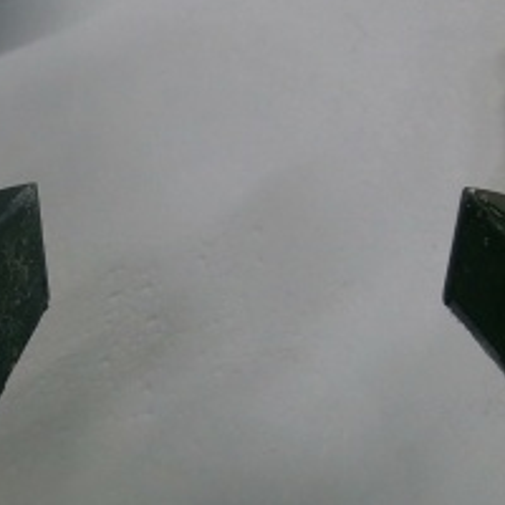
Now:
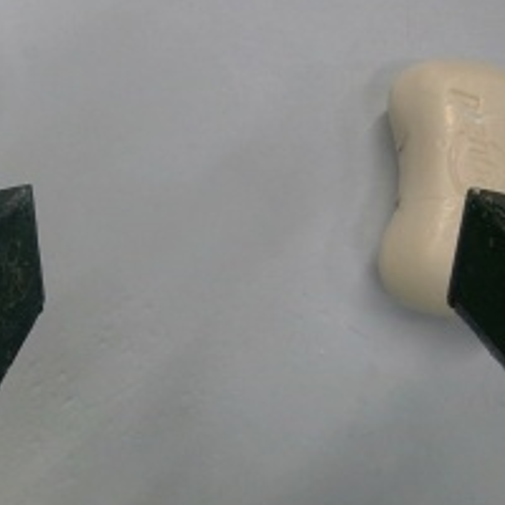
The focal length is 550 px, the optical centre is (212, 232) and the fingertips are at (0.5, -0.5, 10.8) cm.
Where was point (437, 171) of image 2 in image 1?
out of view
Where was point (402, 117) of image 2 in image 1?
out of view
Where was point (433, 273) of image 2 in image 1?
out of view
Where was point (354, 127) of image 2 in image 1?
[487, 93]
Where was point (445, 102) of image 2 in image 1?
out of view
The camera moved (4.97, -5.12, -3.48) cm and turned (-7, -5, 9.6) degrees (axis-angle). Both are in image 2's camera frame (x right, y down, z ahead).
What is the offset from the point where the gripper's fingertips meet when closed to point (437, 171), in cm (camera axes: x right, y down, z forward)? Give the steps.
In image 1: out of view, so can't triangulate
Depth by eye ~ 18.1 cm
Right of the camera = (x - centre x) * depth / focal length = (437 - 212) * 18.1 / 550 = 7.4 cm
Down from the camera = (y - centre y) * depth / focal length = (171 - 232) * 18.1 / 550 = -2.0 cm
From the fingertips = (right, down, depth) - fingertips = (7.4, -2.0, 18.1) - (0.5, -0.5, 10.8) = (6.9, -1.5, 7.3) cm
Between the fingers? no
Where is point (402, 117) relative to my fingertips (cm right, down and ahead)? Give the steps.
In image 1: out of view, so can't triangulate
Depth by eye ~ 19.6 cm
Right of the camera = (x - centre x) * depth / focal length = (402 - 212) * 19.6 / 550 = 6.8 cm
Down from the camera = (y - centre y) * depth / focal length = (117 - 232) * 19.6 / 550 = -4.1 cm
From the fingertips = (right, down, depth) - fingertips = (6.8, -4.1, 19.6) - (0.5, -0.5, 10.8) = (6.3, -3.6, 8.8) cm
Between the fingers? no
